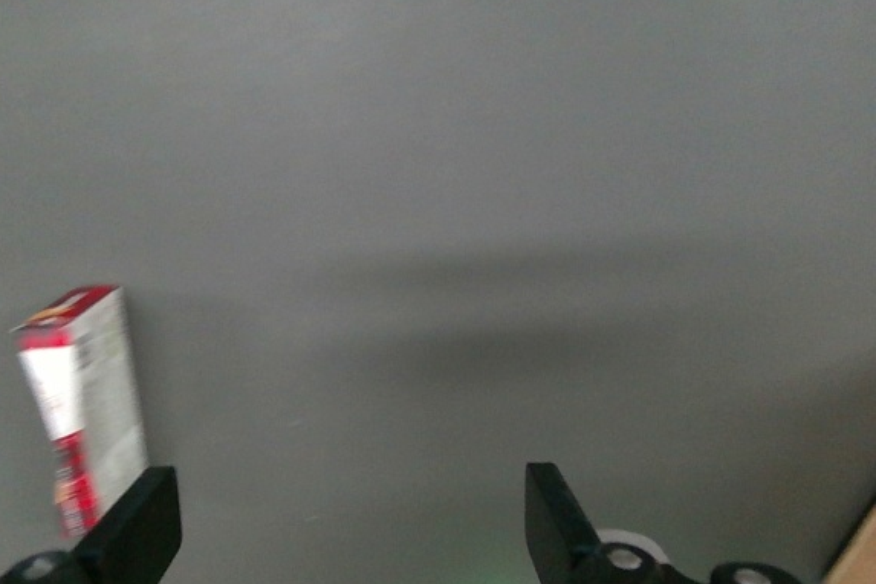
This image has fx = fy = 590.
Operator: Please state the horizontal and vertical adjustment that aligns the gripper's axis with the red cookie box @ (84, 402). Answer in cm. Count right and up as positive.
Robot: [-23.8, -10.1]
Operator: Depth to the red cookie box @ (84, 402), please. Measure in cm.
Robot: 48.5
